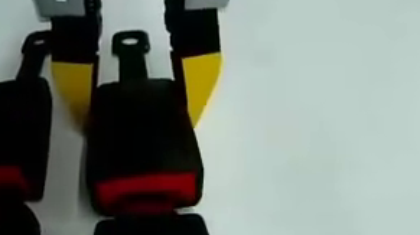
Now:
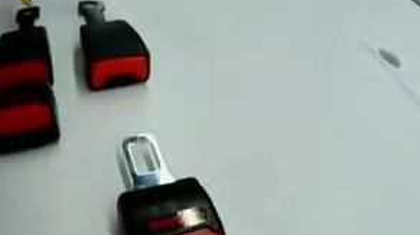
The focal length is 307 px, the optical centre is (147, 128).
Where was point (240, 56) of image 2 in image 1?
[339, 152]
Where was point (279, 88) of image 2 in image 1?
[384, 215]
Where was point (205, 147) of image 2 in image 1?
out of view
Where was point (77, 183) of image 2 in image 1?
out of view
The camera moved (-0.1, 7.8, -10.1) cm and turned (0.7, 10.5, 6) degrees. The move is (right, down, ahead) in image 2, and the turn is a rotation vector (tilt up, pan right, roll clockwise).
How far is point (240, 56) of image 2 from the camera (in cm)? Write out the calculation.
Match in image 1: (339, 152)
Lens distortion: too large to triangulate
Depth by eye ≈ 29.1 cm
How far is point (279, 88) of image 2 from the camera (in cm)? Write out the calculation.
Match in image 1: (384, 215)
Lens distortion: too large to triangulate
Depth by eye ≈ 26.5 cm
